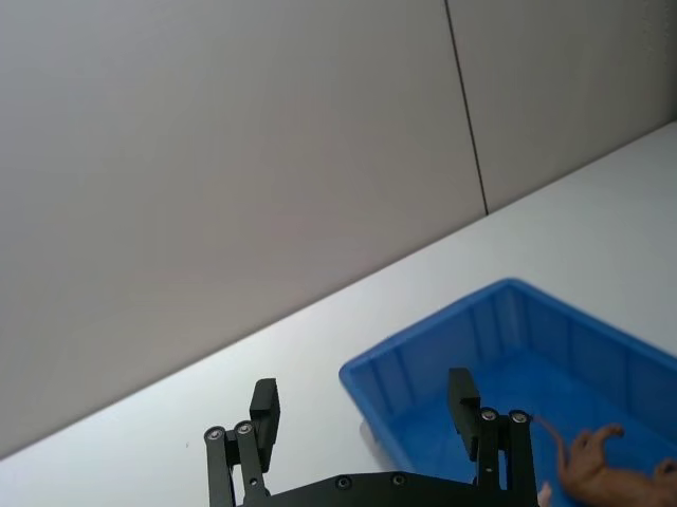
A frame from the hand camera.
Point (395, 430) is how far from the camera? Measure in millimeters.
~341 mm.
Looking at this photo, what's the depth of point (271, 242)? Measure in millimeters.
~536 mm.
Out of point (270, 208) and point (312, 417), which one is the farther away?
Point (270, 208).
Estimate the distance from the camera to point (617, 259). Measure in millimeters.
~459 mm.
Which has the lower depth value, point (39, 156) or point (359, 26)?
Point (39, 156).
